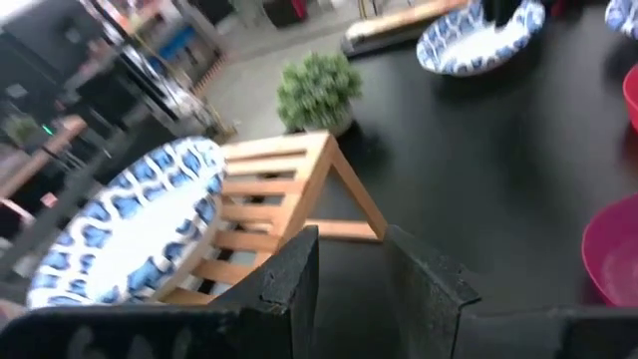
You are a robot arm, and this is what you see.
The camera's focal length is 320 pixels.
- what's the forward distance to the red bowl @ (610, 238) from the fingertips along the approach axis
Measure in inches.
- Estimated 5.6 in.
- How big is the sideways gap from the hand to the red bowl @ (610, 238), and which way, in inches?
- Around 9.2 in to the right.
